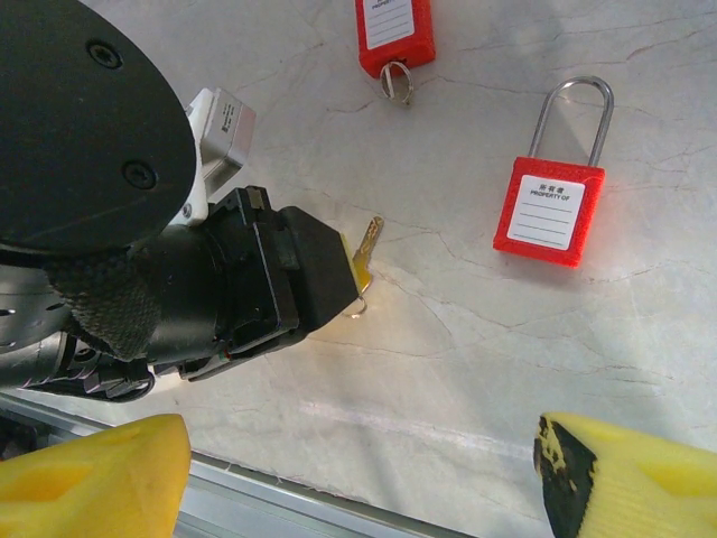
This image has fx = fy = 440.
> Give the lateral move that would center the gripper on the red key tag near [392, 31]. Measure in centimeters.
1.9 to the right
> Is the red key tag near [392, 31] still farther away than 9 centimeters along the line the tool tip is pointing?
yes
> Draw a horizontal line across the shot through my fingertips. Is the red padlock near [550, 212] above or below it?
above
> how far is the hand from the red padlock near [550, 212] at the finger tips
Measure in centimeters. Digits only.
15.0
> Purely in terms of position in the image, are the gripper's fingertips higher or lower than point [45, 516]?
higher
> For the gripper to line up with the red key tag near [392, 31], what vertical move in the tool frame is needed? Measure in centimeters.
8.4 up
